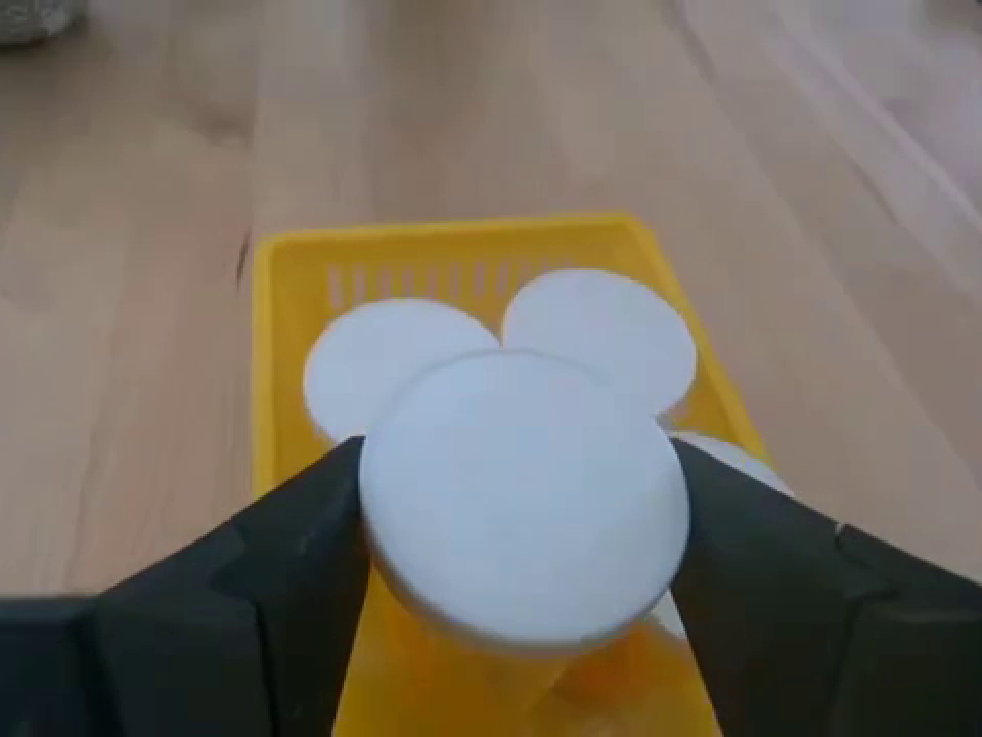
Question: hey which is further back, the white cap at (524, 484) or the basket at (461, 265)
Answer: It would be the basket.

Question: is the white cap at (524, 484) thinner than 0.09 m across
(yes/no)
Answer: yes

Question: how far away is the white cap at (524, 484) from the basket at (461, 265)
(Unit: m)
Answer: Around 0.117 m, point to point.

